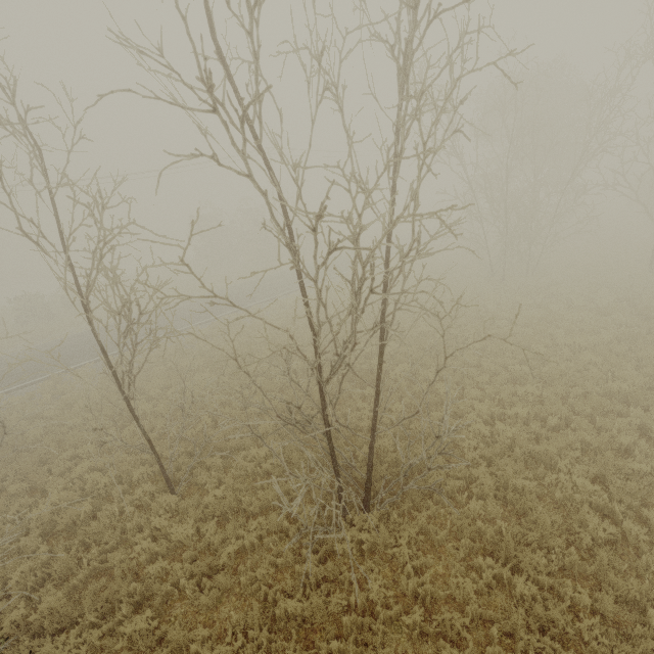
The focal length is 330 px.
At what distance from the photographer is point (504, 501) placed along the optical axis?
7.53 meters

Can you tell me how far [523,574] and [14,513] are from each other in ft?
41.1

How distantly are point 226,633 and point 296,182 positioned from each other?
784 centimetres

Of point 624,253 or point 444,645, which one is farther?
point 624,253

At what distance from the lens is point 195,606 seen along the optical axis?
653 centimetres

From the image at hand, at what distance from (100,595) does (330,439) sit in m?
5.50

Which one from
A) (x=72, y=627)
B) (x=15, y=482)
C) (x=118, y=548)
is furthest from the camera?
(x=15, y=482)

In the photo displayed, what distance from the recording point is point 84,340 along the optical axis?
21.4 m

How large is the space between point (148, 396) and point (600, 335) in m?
18.4

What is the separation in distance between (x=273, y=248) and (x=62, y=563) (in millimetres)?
33120

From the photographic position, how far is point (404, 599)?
6.12 m

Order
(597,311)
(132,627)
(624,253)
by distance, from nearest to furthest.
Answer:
1. (132,627)
2. (597,311)
3. (624,253)

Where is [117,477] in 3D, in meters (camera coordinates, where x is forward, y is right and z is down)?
(9.85, -6.33, 4.54)

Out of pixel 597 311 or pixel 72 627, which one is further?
pixel 597 311

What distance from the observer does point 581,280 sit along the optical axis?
18422 millimetres

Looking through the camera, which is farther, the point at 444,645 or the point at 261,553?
the point at 261,553

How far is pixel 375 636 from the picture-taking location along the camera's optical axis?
18.7ft

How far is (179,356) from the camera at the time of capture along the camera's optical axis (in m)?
17.2

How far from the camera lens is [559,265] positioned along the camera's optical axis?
21.9 meters

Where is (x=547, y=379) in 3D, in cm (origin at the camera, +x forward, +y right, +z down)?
(1098, 740, 177)

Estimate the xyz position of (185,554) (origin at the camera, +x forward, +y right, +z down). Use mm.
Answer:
(7293, -3156, 5071)
